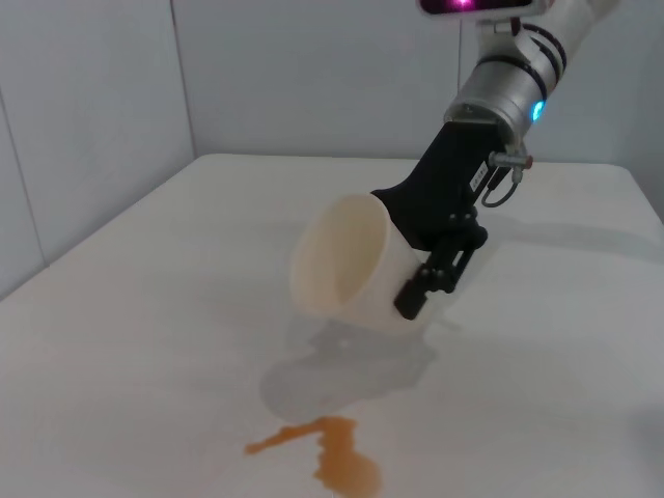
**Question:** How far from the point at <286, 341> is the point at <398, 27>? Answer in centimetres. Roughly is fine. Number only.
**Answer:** 50

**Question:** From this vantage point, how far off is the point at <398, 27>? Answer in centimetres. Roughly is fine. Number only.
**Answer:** 82

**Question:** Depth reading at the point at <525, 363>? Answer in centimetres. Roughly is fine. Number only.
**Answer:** 45

